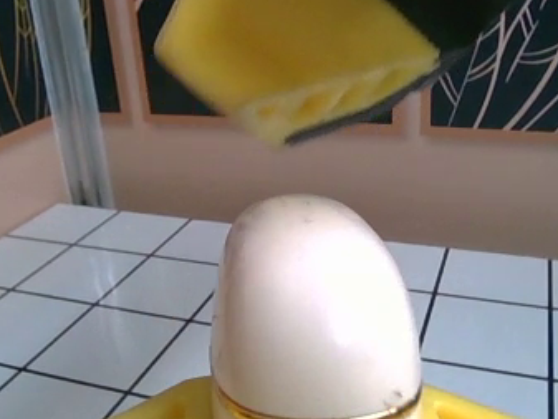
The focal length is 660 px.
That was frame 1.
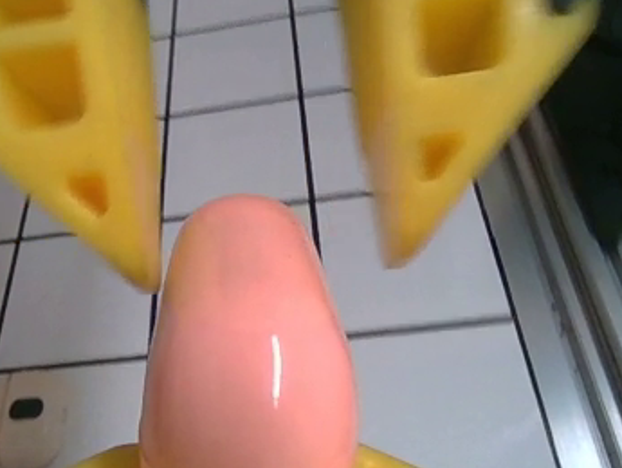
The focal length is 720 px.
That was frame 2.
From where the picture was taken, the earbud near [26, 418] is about 0.358 metres away.
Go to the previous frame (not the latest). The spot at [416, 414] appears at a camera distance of 0.065 metres.
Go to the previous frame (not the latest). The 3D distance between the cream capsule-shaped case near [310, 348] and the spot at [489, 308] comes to 0.550 metres.
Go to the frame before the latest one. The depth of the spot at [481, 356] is 0.513 metres.
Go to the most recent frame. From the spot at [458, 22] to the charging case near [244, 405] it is 0.060 metres.
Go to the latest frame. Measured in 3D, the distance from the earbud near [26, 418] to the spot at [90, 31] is 0.322 metres.
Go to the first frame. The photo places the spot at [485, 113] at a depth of 0.679 metres.
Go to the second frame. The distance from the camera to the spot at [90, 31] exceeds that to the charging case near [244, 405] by 0.023 metres.
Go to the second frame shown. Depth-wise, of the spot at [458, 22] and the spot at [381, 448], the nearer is the spot at [458, 22].
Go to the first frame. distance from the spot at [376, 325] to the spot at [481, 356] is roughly 0.485 metres
